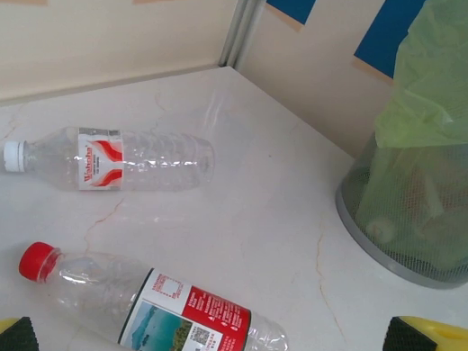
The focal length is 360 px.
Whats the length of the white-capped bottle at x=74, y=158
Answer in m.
It's about 0.223 metres long.
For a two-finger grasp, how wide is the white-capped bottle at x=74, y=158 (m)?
Around 0.065 metres across.
